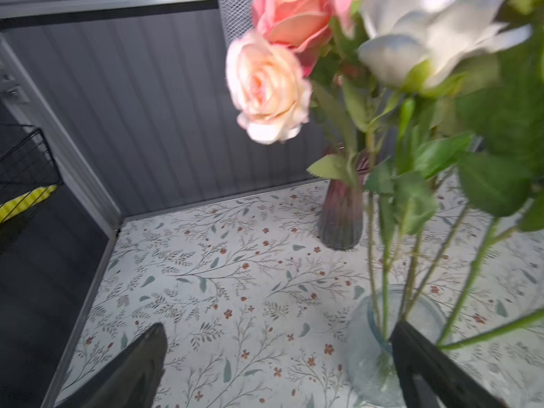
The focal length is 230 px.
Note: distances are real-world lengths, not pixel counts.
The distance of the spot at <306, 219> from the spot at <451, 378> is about 55.3 cm.
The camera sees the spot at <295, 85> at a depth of 18.3 cm.
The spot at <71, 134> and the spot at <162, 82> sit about 25.5 cm from each other.
